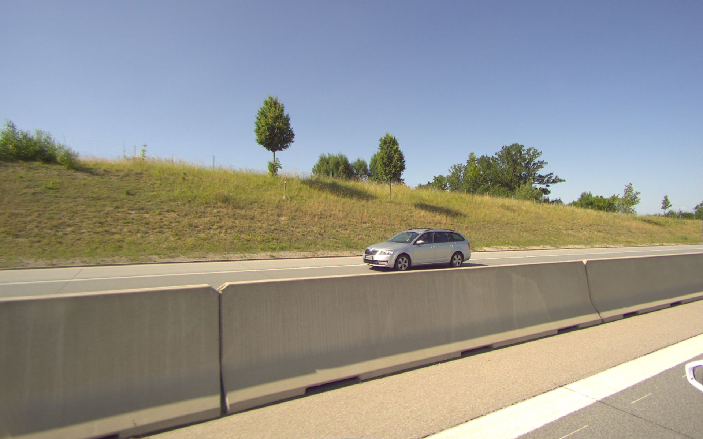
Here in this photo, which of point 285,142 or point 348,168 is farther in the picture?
point 348,168

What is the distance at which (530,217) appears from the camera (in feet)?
121

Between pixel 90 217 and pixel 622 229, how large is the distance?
51833mm

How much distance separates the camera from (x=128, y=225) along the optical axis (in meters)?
17.6

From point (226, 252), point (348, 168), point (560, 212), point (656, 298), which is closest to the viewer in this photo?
point (656, 298)

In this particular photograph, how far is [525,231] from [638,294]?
2735 cm

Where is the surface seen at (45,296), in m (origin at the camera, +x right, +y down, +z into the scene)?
(-6.42, 1.48, 7.50)

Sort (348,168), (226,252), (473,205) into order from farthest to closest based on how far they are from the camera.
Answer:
(348,168), (473,205), (226,252)

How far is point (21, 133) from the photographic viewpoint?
21.8m

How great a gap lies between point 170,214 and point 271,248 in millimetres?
5978

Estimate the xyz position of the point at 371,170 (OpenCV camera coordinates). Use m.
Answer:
(2.57, -7.59, 55.31)

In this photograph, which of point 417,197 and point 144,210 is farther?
point 417,197

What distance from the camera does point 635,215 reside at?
174ft

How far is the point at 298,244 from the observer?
19763 mm

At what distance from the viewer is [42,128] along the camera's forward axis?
22.3 m

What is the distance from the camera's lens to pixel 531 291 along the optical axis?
213 inches

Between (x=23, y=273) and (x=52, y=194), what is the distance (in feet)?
33.6

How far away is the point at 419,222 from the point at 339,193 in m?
6.72

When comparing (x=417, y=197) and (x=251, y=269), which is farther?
(x=417, y=197)

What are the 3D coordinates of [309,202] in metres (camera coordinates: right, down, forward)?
(-3.15, -1.32, 25.50)

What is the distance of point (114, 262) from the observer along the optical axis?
45.0 feet

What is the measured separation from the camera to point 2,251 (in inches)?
544

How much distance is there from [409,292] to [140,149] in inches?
1016
